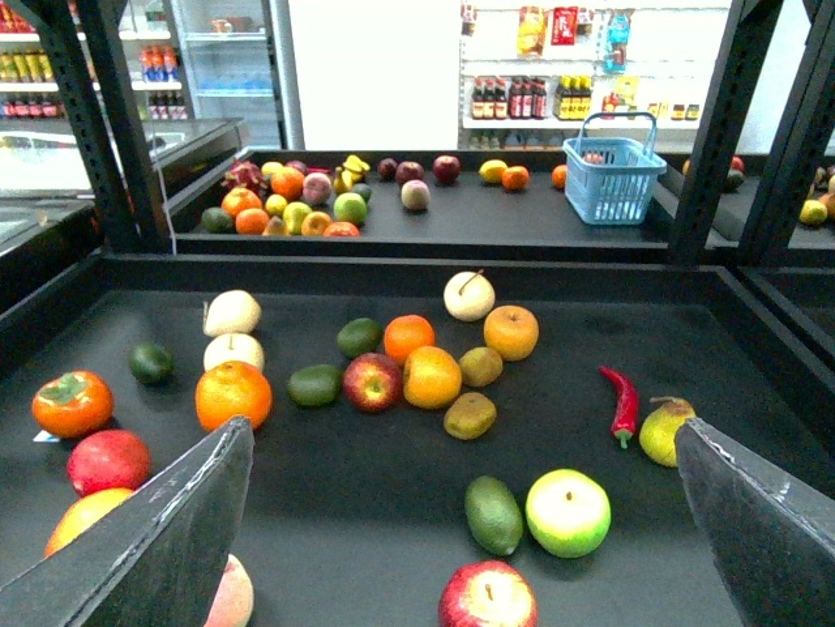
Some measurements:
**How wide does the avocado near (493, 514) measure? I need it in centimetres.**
5.4 cm

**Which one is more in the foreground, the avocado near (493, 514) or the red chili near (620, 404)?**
the avocado

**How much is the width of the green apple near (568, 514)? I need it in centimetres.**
8.4 cm

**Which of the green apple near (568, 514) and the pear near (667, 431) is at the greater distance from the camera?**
the pear

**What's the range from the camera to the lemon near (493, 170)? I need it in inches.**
67.8 in

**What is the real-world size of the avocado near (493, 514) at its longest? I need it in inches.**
3.2 in

